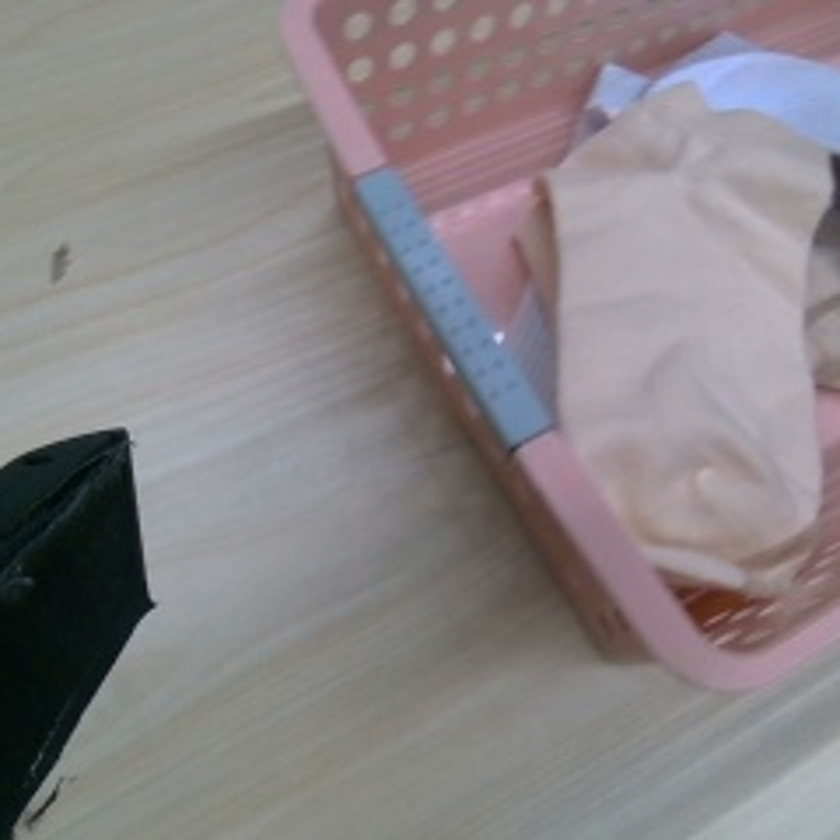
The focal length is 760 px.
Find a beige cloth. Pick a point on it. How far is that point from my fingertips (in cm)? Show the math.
Where the fingertips would meet: pixel (502, 470), depth ≈ 11.4 cm
Beige cloth: pixel (687, 201), depth ≈ 24.2 cm
Ahead = object depth − fingertip depth = 24.2 − 11.4 = 12.8 cm
Right of the fingertips ≈ 7.0 cm
Down from the fingertips ≈ -7.8 cm
Total distance = √(ahead² + right² + down²) = √(12.8² + 7.0² + (-7.8)²) = 16.5 cm
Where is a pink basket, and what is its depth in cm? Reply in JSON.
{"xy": [446, 78], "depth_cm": 26.3}
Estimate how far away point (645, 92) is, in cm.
28.6
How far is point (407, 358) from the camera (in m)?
0.265
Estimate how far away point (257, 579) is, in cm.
23.3
